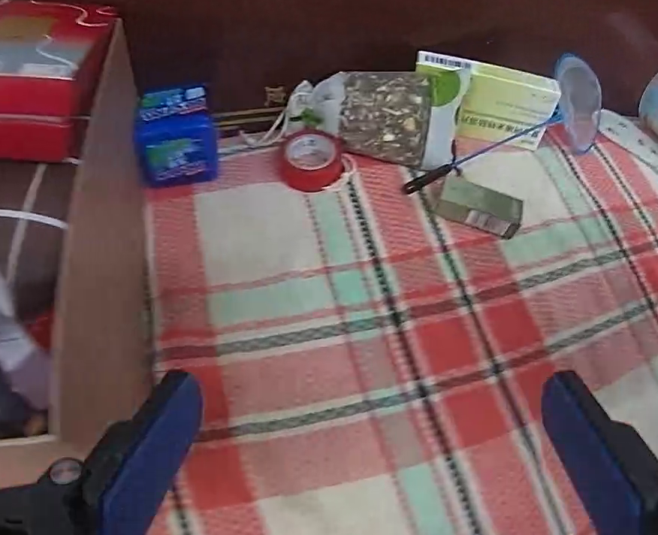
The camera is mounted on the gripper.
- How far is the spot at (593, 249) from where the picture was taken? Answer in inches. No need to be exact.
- around 12 inches
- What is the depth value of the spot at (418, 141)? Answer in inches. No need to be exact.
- around 12 inches
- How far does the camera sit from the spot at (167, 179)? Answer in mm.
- around 305 millimetres
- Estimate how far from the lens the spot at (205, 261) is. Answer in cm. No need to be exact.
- around 29 centimetres
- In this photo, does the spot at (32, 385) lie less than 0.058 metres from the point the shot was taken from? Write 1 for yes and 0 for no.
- 0
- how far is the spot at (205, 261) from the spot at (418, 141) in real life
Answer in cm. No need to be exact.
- around 17 centimetres
